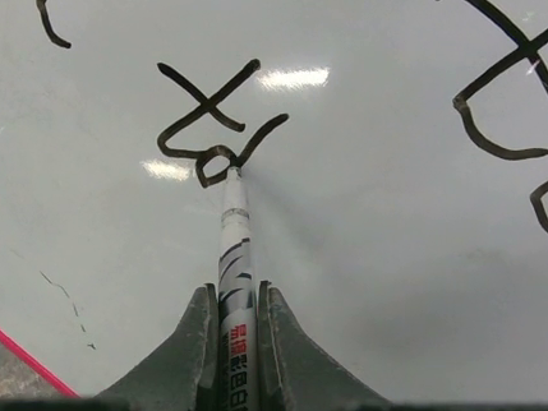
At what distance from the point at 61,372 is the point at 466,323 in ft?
0.601

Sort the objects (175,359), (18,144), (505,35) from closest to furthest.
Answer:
(175,359) → (505,35) → (18,144)

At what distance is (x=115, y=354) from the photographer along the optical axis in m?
0.242

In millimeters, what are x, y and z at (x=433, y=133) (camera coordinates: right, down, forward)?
(48, -22, 171)

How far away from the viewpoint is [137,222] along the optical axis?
8.24 inches

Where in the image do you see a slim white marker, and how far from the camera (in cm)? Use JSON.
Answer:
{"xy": [231, 229], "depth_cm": 15.6}

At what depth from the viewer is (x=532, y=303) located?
187 mm

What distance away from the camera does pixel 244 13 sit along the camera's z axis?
169mm

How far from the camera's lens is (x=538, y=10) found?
5.98 inches

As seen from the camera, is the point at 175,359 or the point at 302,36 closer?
the point at 175,359

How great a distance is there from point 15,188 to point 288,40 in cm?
12.4

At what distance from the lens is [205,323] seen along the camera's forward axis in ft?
0.355

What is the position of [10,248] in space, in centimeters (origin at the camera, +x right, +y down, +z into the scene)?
(-11.3, 1.8, 23.0)

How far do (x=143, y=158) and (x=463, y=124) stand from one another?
0.352 ft

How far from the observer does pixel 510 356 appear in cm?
19.7

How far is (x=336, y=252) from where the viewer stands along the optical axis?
195 mm

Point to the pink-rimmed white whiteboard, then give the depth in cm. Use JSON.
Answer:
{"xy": [426, 313], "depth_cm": 19.7}

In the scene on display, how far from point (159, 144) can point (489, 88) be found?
0.353 ft

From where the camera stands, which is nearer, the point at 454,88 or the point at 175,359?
the point at 175,359
